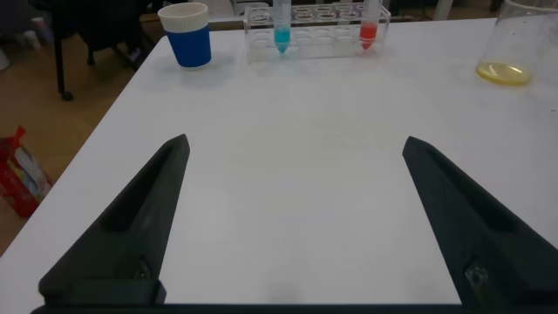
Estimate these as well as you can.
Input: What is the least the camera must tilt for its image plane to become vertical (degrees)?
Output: 44
